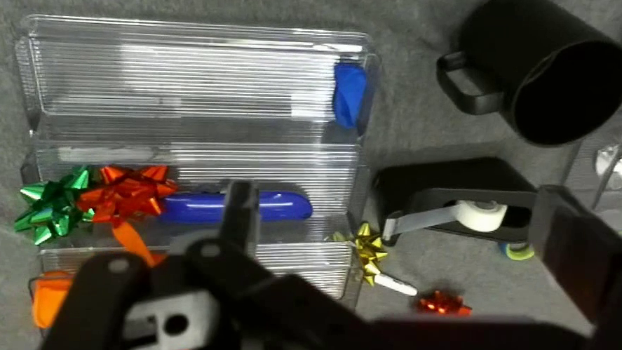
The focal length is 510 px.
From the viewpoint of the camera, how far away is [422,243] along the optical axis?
0.563 metres

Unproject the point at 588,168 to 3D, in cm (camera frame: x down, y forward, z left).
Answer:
(-0.7, 53.6, -28.7)

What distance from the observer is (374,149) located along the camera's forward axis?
0.474m

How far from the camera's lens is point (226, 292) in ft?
0.333

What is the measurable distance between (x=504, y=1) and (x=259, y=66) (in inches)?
7.58

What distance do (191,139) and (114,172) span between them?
0.234 ft

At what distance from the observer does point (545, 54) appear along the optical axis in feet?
1.060

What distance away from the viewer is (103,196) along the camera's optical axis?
1.189 feet

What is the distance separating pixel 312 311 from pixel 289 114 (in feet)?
1.148

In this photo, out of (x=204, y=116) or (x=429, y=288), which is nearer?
(x=204, y=116)

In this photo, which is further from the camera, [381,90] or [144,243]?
[381,90]

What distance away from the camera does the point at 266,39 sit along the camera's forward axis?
387 millimetres

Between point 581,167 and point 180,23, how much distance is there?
1.381 ft

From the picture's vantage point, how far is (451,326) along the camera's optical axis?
0.319ft

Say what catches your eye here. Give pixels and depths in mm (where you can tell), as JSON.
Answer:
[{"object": "shiny red ribbon bow", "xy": [444, 304], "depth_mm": 607}, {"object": "black mug", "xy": [529, 61], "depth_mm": 330}, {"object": "clear compartment tray", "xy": [193, 75]}, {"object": "black tape dispenser", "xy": [451, 183], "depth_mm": 461}]

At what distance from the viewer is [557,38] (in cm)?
32.6

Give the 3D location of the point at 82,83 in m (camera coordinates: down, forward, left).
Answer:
(-0.070, 0.383, 0.173)

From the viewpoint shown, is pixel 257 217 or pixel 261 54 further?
pixel 261 54
